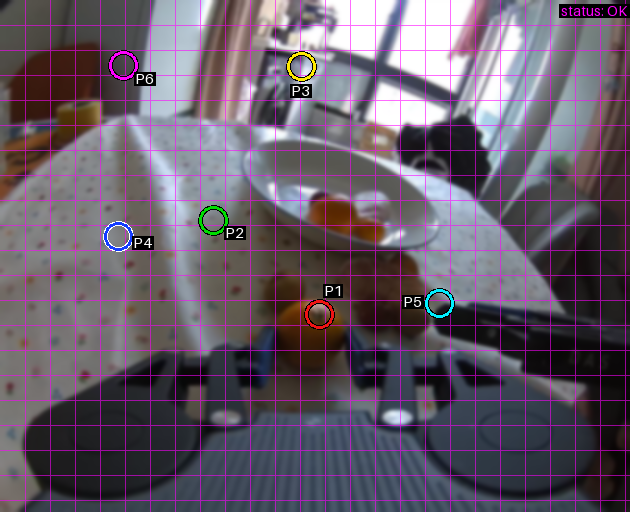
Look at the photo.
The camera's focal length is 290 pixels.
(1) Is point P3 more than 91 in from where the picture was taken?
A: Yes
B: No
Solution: B
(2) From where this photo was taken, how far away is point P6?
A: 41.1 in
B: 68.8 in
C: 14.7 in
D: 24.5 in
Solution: D
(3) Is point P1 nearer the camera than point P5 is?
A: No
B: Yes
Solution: B
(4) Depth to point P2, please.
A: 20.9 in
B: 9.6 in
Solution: B
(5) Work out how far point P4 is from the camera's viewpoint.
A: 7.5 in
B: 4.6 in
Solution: A
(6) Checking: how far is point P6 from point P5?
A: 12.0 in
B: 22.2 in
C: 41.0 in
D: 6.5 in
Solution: C
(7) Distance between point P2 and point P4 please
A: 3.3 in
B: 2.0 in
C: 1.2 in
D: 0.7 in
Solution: A
